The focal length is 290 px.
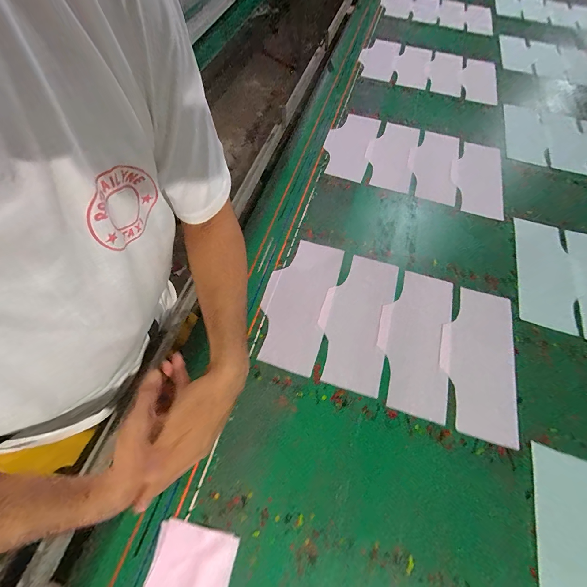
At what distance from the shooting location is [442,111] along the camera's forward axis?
0.89 m

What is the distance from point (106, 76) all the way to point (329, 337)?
470 mm

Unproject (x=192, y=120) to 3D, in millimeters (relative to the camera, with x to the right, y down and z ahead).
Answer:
(-102, -175, 289)

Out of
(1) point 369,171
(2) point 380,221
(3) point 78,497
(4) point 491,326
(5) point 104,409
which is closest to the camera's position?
(3) point 78,497

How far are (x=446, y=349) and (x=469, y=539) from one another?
289 millimetres

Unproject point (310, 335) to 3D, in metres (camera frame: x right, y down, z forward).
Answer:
(0.034, 0.082, 0.555)

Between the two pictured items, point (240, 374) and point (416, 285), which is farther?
point (416, 285)

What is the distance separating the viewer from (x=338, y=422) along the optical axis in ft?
1.59

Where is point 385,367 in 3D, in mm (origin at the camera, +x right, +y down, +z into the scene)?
(171, 137, 529)

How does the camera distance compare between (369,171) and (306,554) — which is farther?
(369,171)

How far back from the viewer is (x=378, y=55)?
1.00 m

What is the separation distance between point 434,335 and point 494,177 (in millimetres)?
586

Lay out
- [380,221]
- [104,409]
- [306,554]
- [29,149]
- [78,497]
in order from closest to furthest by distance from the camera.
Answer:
[29,149], [78,497], [306,554], [104,409], [380,221]

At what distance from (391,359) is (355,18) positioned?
1.31 meters

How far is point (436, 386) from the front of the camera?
20.59 inches

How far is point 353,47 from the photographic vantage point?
1.03 meters

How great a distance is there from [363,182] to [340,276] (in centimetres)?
29.7

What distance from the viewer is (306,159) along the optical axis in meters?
0.80

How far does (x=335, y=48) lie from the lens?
40.46 inches

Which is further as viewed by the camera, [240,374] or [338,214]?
[338,214]

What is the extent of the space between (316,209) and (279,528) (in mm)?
628

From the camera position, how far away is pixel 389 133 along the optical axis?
0.86 meters

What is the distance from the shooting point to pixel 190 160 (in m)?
0.31
